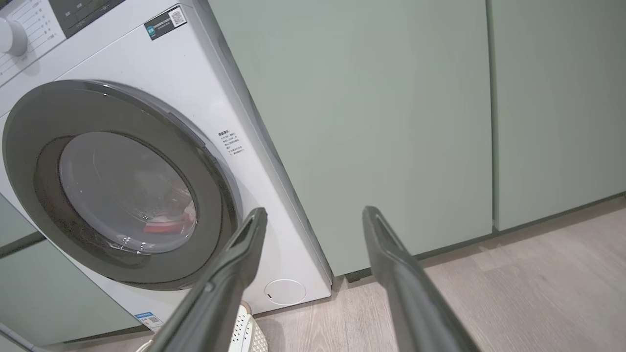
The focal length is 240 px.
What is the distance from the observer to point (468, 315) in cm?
55.1

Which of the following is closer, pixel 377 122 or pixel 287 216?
pixel 377 122

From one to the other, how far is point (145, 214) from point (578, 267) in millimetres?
1114

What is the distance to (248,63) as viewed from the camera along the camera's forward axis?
408 mm

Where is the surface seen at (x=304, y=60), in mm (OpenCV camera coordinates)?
(-15, -235, 408)

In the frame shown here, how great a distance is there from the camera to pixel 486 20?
385 mm

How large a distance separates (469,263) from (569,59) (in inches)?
20.05

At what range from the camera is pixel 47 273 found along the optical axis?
67.2 cm

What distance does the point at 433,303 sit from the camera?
0.204 feet

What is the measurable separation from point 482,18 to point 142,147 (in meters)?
0.690

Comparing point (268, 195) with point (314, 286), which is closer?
point (268, 195)

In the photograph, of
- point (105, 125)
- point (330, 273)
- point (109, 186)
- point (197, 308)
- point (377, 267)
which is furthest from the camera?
point (330, 273)

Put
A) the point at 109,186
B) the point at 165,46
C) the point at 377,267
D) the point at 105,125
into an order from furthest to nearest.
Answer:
the point at 109,186, the point at 105,125, the point at 165,46, the point at 377,267

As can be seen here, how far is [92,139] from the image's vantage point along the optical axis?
1.536 ft

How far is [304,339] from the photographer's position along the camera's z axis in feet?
2.114

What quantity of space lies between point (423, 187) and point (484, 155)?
141 mm

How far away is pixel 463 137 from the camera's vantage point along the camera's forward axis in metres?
0.485

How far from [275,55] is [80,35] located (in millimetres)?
327

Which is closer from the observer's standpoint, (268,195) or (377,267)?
(377,267)

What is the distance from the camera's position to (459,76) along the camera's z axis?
0.428 m

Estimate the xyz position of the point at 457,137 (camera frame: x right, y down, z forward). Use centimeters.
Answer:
(29.4, -12.2, 48.4)

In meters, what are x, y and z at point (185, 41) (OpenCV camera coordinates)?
(-0.208, -0.253, 0.379)

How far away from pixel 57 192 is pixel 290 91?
562 mm
